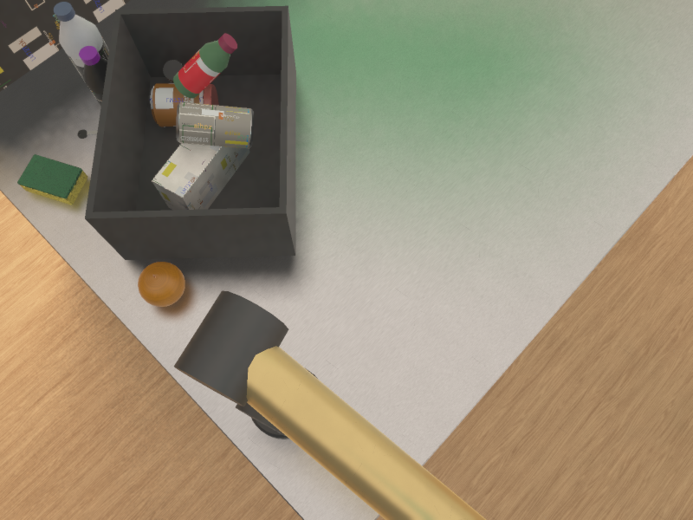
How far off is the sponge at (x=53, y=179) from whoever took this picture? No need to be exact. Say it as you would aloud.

One thousand fifty millimetres

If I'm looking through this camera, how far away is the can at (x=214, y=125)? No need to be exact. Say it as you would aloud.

Nine hundred forty millimetres

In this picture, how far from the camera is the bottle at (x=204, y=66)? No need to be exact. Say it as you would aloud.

Nine hundred eighty-two millimetres

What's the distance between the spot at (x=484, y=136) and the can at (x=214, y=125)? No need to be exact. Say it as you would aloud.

Five hundred ten millimetres

